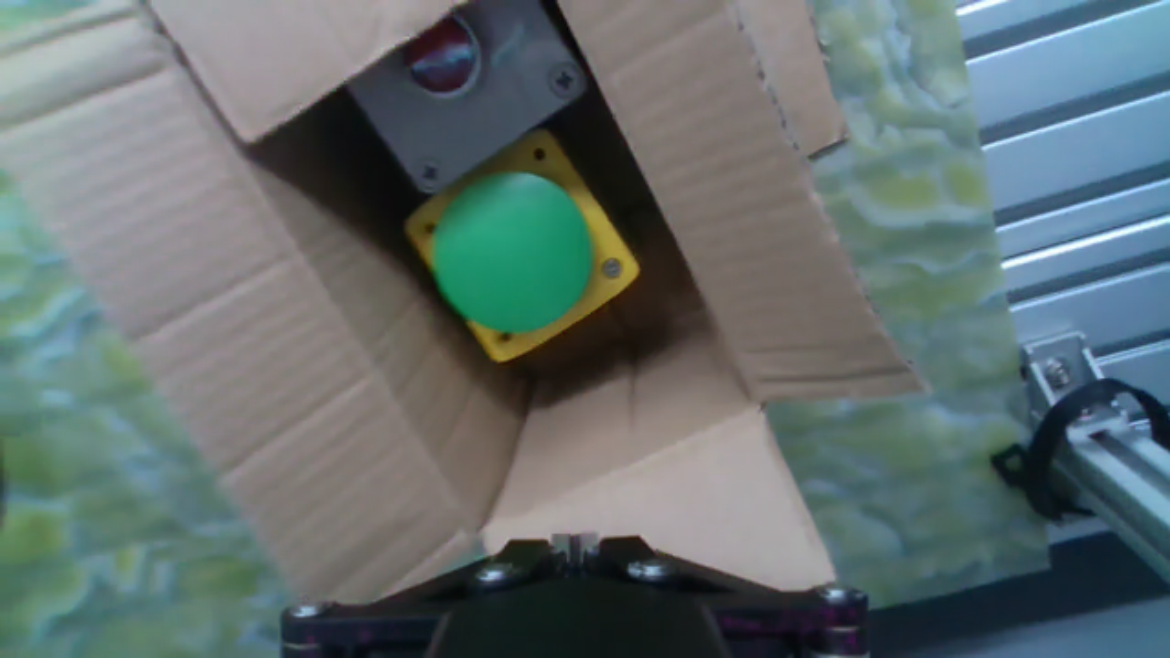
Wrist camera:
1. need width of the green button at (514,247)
58 mm
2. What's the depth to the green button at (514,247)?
300 mm
